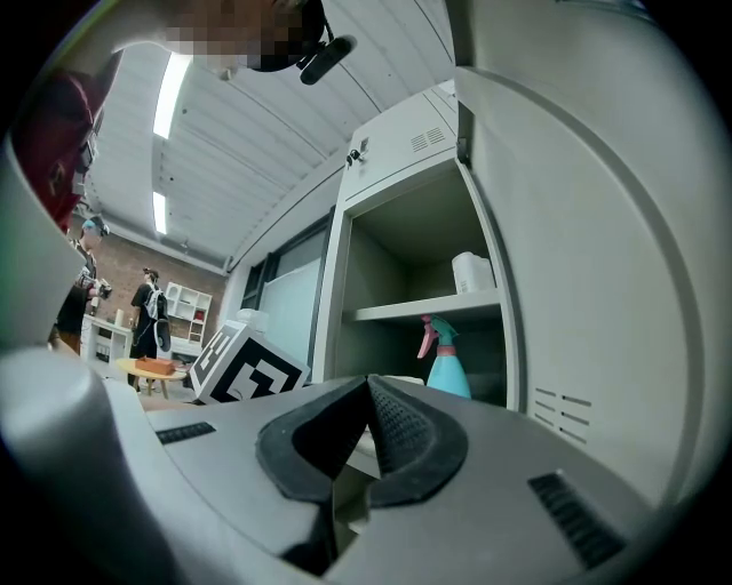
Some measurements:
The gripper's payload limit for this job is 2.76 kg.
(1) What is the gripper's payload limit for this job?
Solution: 2.76 kg
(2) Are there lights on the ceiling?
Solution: Yes, long bright ones.
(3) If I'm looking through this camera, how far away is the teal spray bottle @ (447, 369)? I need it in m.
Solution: Roughly 0.25 m.
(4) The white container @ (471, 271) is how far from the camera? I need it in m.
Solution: Depth: 0.26 m.
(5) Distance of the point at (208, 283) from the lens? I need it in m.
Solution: Maybe 3.29 m.
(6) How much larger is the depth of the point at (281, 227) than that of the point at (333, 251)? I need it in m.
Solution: 1.96 m farther.
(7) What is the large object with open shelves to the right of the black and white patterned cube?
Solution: It is a light grey cabinet with its door open.
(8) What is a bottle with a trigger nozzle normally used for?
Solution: Spraying liquid, such as water or cleaner.
